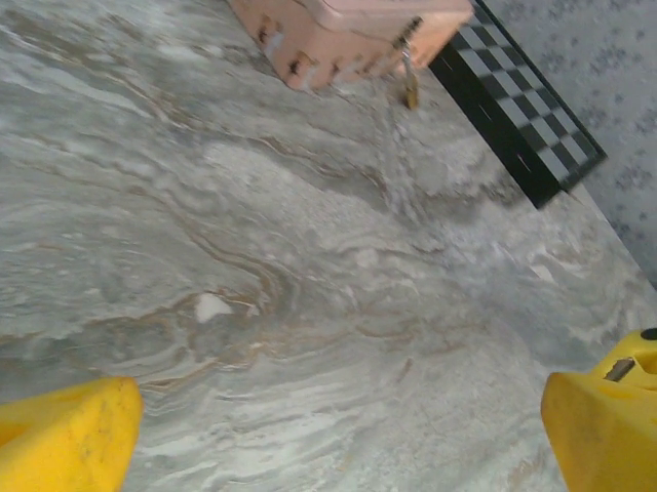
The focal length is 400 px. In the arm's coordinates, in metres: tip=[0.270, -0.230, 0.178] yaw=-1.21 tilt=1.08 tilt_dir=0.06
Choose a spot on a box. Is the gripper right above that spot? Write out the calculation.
Box: at (320, 43)
Where the gripper would land: (196, 452)
Gap right in the picture: about 0.034 m
Gap up in the picture: about 0.303 m
Picture right, in the arm's axes = (cos(yaw), sin(yaw)) = (cos(-1.21), sin(-1.21)) = (0.353, -0.936)
Picture up, in the arm's axes = (-sin(yaw), cos(yaw)) = (0.936, 0.353)
Move = gap right * picture right + gap up * picture up = 0.034 * (0.353, -0.936) + 0.303 * (0.936, 0.353) = (0.296, 0.075) m
Target = tip + move = (0.270, -0.230) + (0.296, 0.075) = (0.566, -0.155) m
Length of the move = sqrt(0.296^2 + 0.075^2) = 0.305 m
Lined up (within 0.02 m)? 0.305 >= 0.02, so no
